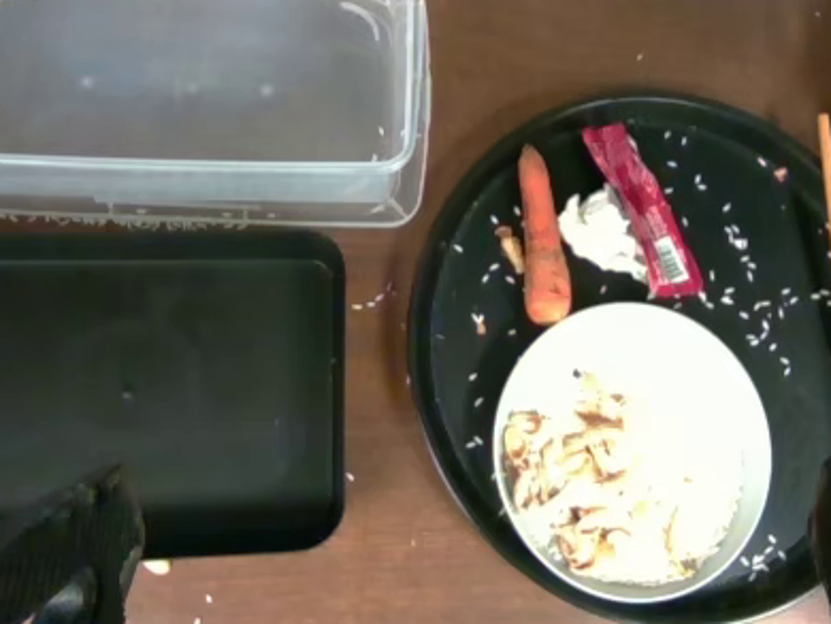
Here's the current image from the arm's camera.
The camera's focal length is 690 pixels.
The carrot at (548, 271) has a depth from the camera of 45.6 cm.
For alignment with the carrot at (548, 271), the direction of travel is right.
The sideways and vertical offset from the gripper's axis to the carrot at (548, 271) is 4.4 cm to the right and 13.9 cm down.
